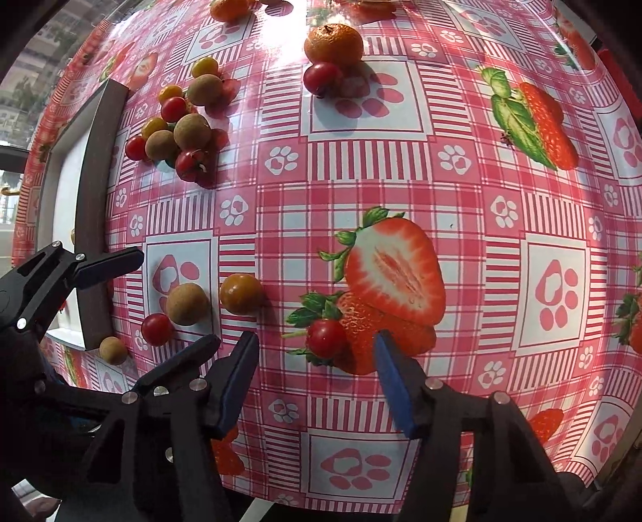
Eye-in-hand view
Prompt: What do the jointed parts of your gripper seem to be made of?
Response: Probably plastic, with metal screws

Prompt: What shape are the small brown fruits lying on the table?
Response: They are round, like little balls.

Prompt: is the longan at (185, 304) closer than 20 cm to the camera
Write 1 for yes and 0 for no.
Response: 1

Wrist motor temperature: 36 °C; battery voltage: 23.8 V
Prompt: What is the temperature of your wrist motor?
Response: 36 °C

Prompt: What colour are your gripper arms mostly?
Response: My gripper arms are mostly black.

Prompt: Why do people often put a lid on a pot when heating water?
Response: A lid keeps the heat in, so the water boils sooner.

